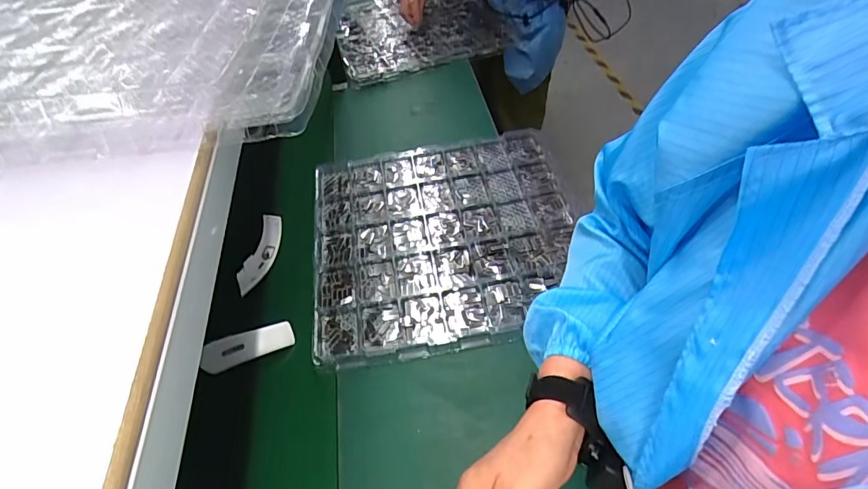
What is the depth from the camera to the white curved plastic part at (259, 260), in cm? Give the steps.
Opposite edges: (279, 216), (242, 297)
Actual size across the view ≈ 17.4 cm
Apparent size = √((279 − 242)² + (297 − 216)²) = 89 px
Focal length ≈ 470 px
Depth = focal length × actual size ÷ apparent size = 470 × 17.4 ÷ 89 = 91.9 cm
